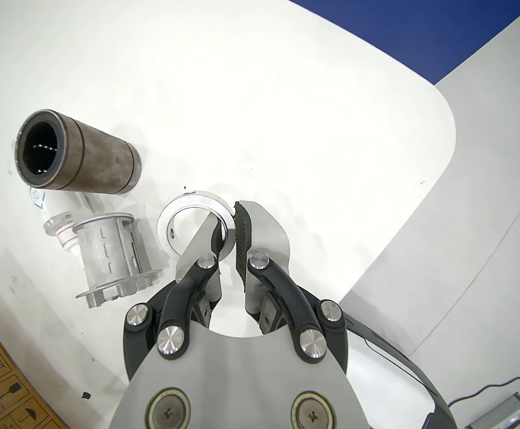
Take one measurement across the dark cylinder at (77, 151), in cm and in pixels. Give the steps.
Real span ≈ 4.8 cm
Edges: (75, 191), (80, 122)
Span in the image = √((80 - 75)² + (191 - 122)²) = 69 px
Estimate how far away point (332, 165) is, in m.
0.151
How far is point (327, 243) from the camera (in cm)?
15.3
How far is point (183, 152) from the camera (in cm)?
17.2
